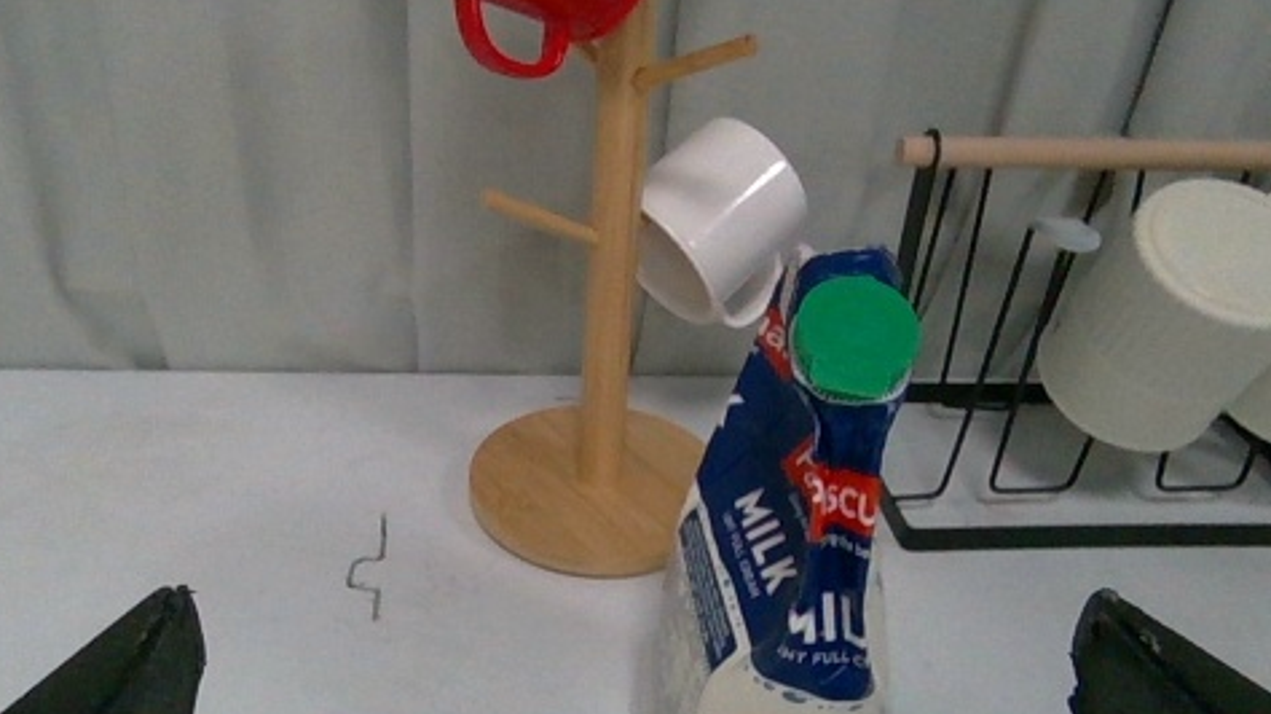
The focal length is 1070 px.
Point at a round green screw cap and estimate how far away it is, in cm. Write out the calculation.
Pixel: (856, 328)
Edges: (792, 338), (918, 338)
Size in pixels = 918 - 792 = 126 px
Actual size ≈ 3.0 cm
Distance from the camera = focal length · actual size / size in pixels = 1070 · 3.0 / 126 = 25.5 cm
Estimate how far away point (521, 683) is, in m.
0.431
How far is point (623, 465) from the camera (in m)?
0.532
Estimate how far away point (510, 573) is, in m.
0.485
